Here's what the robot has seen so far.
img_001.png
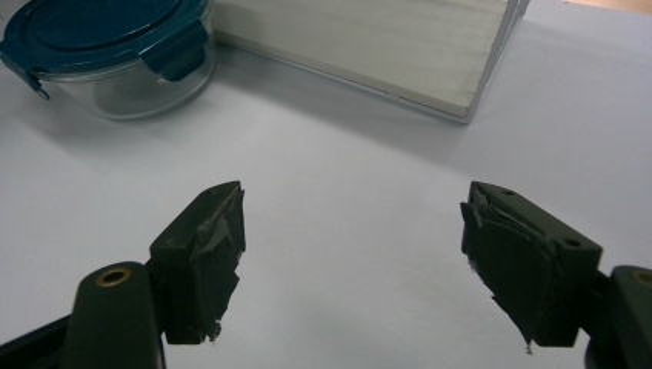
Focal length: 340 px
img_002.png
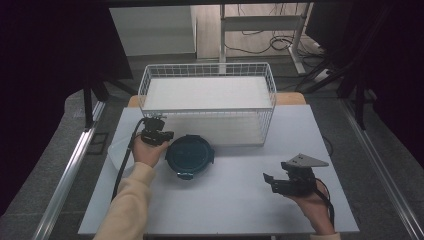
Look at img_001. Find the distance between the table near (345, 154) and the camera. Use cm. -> 24.1 centimeters.
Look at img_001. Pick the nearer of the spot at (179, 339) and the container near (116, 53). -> The spot at (179, 339).
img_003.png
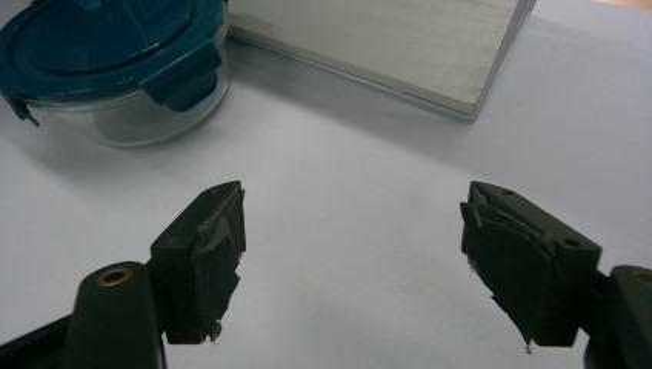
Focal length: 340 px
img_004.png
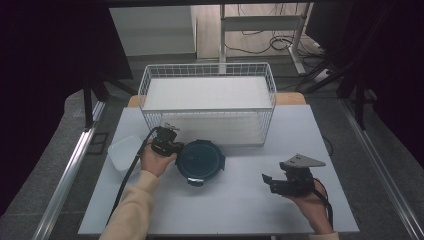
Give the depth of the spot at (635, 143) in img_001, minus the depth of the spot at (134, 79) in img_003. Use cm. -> 3.7 centimeters.
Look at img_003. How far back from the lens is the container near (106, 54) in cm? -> 19.8 centimeters.
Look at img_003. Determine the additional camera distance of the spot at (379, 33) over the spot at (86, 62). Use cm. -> 8.3 centimeters.
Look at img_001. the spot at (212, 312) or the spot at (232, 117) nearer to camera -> The spot at (212, 312).
